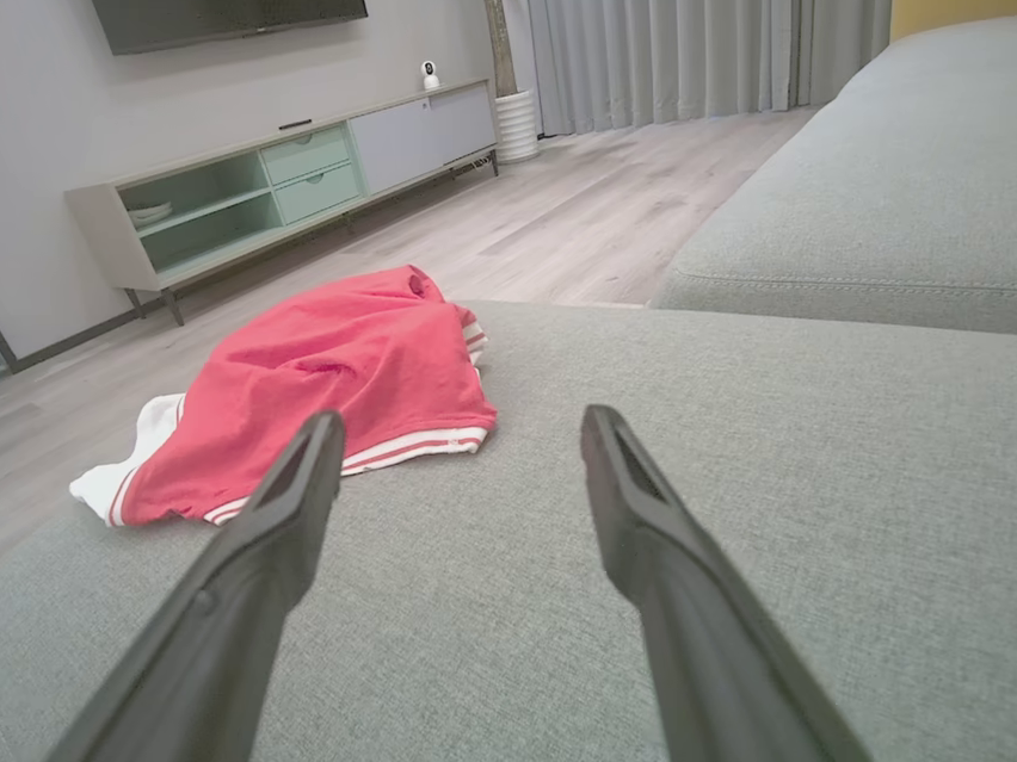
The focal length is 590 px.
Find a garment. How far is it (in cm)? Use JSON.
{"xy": [361, 348], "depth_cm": 37.0}
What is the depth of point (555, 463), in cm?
30.1
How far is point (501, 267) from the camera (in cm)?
182.8
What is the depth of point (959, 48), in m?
1.42
